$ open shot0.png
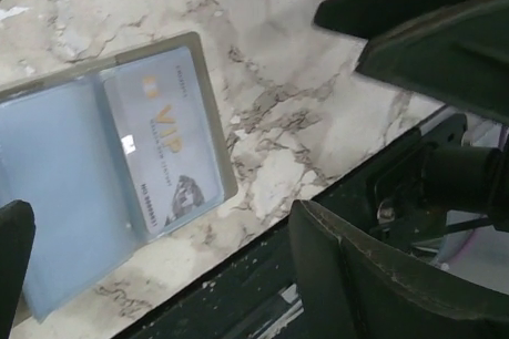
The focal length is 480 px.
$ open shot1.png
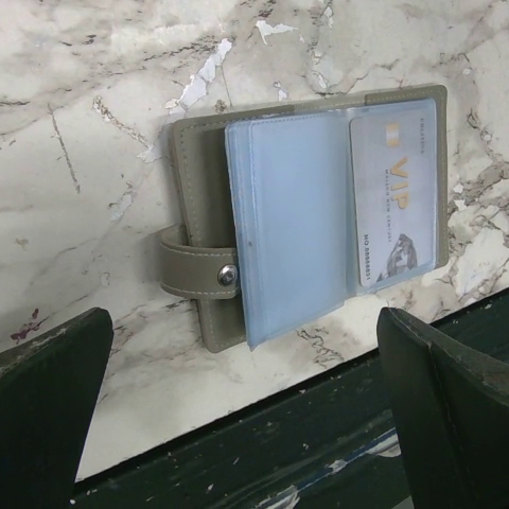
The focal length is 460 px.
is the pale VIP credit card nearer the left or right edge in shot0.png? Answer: left
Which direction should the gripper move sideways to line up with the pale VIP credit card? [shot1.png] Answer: right
